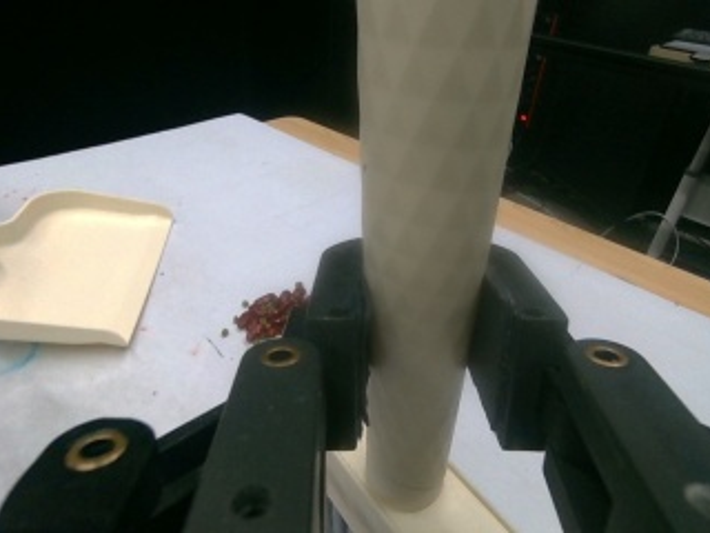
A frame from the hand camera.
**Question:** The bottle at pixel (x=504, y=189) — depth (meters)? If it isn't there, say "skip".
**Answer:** skip

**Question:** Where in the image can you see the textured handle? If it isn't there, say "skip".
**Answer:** (x=440, y=223)

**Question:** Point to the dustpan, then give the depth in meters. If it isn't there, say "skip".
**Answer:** (x=61, y=267), 0.357 m

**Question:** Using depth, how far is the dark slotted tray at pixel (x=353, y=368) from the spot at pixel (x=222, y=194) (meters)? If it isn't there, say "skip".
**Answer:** skip

